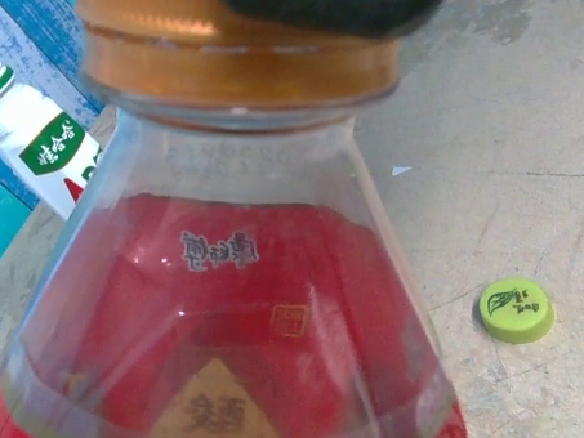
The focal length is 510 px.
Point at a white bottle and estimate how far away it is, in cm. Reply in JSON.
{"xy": [36, 138], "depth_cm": 32.9}
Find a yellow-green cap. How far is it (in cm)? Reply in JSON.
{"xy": [516, 308], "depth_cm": 23.2}
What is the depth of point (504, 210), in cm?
28.2
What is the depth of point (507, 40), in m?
0.373
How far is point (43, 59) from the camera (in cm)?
69.9
